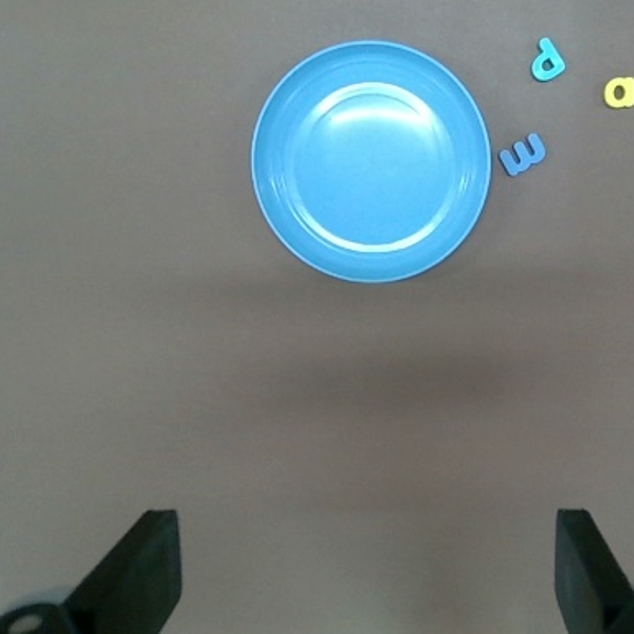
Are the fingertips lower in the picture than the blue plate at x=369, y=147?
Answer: yes
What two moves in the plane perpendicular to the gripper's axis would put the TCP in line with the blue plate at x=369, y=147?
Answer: left by 2.5 cm, up by 14.3 cm
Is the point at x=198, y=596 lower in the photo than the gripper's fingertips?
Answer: yes
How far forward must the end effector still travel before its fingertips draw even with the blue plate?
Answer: 39.3 cm
